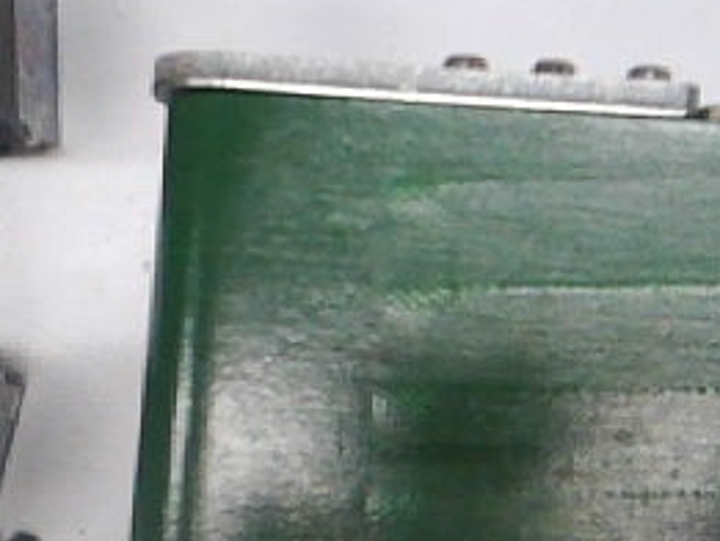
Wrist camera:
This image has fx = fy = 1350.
(1) From the camera, how far is the point at x=393, y=456 in millimeters? Roughly is fine. Digits only.
Solution: 195
(2) So is the point at x=288, y=120 further from the camera than 100 mm, would you say? Return a boolean.
Solution: true
(3) How far from the camera would you say the point at x=613, y=150 is in millimeters? Roughly is fine. Digits only.
Solution: 196
